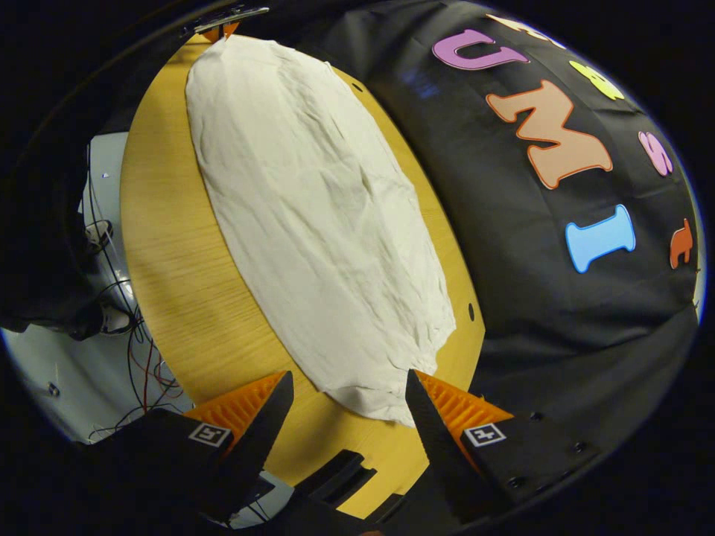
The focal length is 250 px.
Where along the depth axis is the spot at column 329, row 388, counting from the camera? Use centimetres. Digits only.
Answer:
16.3
dist the spot at column 329, row 388 to the spot at column 538, row 370? Use centimetres. Digits only.
Answer:
97.5
Tell me the distance from the viewpoint to the spot at column 427, row 125. Use centimetres. Digits only.
Answer:
65.2
Of the spot at column 449, row 165 and the spot at column 227, row 316, which sits deeper in the scene?
Answer:
spot at column 449, row 165
What's the distance from my viewpoint to the spot at column 538, row 370? Use centimetres. Digits only.
Answer:
66.9
